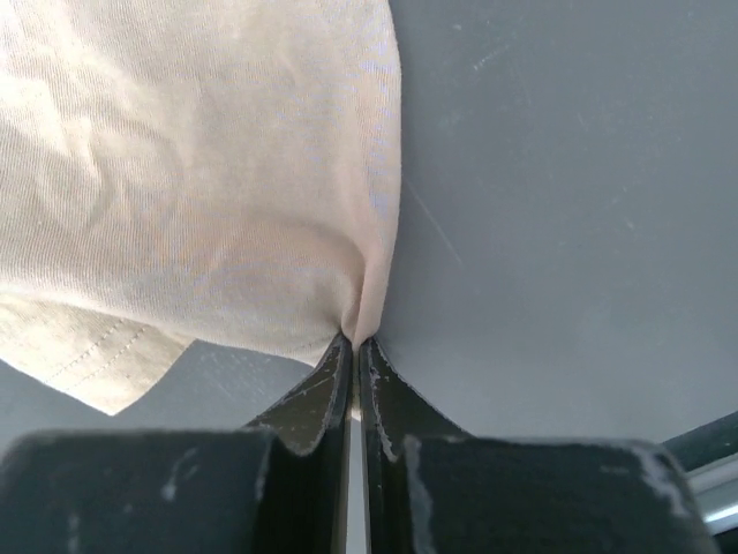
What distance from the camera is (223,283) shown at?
5.38 inches

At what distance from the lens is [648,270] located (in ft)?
0.453

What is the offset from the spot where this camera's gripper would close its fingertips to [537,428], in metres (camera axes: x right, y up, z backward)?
(0.065, -0.033, -0.014)

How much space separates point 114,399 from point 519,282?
0.444ft

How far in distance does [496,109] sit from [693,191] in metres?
0.062

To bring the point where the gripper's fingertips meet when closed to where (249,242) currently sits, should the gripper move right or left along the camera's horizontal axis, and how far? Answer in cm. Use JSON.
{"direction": "left", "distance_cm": 3.2}

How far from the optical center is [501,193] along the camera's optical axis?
0.435ft

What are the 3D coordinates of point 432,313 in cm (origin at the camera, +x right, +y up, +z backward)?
(2.1, -1.1, -14.9)

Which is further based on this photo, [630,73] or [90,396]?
[90,396]

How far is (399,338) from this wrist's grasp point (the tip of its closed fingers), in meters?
0.015

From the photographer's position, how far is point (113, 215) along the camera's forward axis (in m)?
0.130

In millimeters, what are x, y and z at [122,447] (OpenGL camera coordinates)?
(-18, -12, -33)

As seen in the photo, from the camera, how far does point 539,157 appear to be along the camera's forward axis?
0.128m

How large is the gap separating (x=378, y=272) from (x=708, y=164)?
98 mm

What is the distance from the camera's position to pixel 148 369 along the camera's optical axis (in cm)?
14.4

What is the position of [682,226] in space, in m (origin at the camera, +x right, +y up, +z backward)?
(0.093, 0.016, -0.132)

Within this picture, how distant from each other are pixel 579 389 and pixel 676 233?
0.059 meters

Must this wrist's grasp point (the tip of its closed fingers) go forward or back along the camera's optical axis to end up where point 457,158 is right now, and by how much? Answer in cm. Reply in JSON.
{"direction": "back", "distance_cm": 1.9}

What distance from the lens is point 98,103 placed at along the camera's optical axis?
126 millimetres

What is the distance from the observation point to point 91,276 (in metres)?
0.131

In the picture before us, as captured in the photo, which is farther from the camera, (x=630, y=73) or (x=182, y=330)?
(x=182, y=330)

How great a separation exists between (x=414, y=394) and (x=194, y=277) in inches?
3.08

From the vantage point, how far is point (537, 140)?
126 mm

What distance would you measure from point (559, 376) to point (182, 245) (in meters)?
0.130
